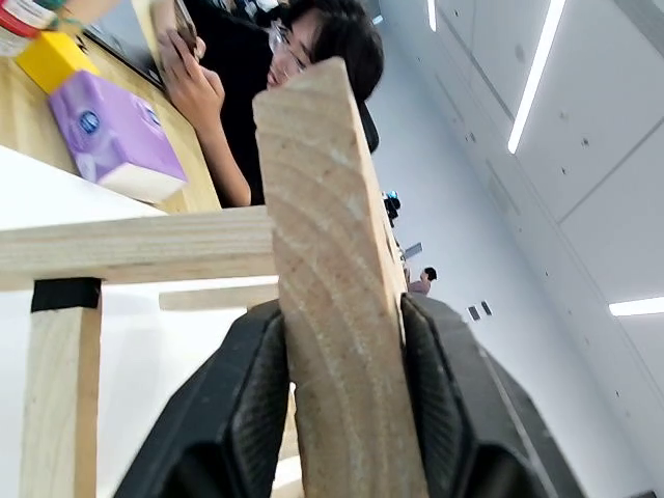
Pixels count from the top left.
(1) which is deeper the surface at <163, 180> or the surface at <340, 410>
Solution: The surface at <163, 180>
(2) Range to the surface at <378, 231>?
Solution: 87 mm
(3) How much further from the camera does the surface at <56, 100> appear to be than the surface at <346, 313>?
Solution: 255 mm
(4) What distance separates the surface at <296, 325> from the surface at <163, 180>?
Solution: 397 mm
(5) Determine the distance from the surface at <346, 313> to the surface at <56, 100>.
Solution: 448 mm
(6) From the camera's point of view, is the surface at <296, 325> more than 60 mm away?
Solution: Yes
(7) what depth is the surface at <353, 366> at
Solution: 78 mm
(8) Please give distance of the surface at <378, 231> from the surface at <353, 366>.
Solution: 37 mm
